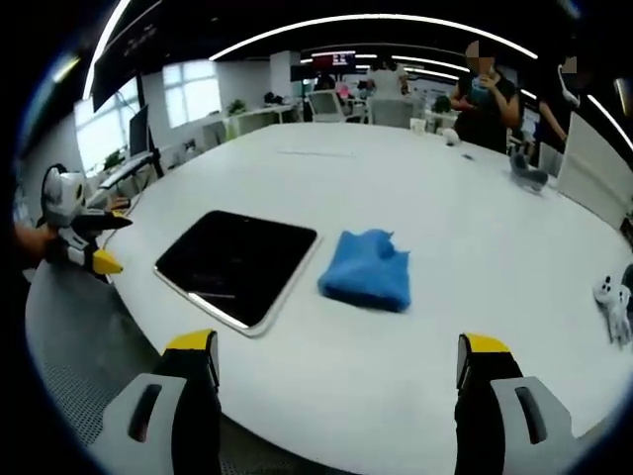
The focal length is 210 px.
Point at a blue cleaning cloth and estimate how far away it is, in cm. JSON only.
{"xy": [366, 274], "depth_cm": 19.7}
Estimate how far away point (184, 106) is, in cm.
269.9
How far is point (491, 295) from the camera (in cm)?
18.6
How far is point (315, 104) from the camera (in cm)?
192.4
